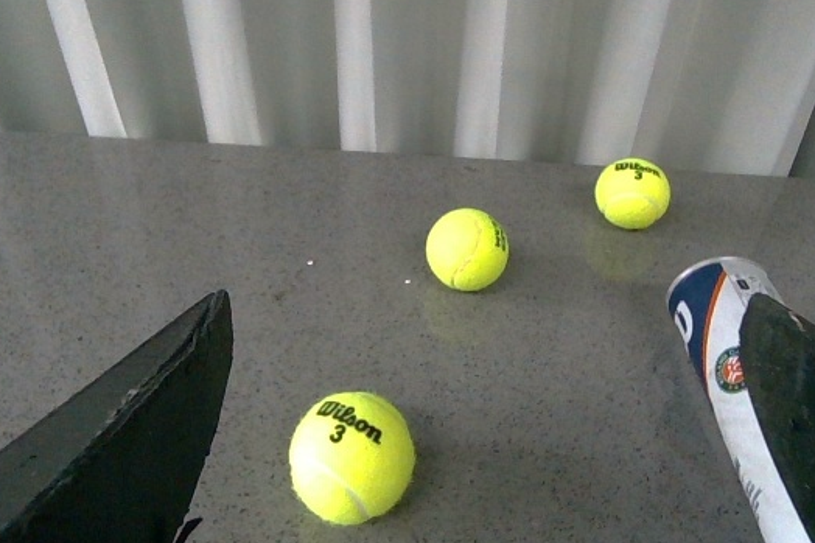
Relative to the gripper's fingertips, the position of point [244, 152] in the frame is higher.
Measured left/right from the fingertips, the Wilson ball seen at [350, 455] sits 1.8 inches to the left.
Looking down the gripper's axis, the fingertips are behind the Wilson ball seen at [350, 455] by 5.1 inches.
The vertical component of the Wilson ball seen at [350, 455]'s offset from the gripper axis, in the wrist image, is 8.2 inches down.
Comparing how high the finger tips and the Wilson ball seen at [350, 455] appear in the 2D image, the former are higher.
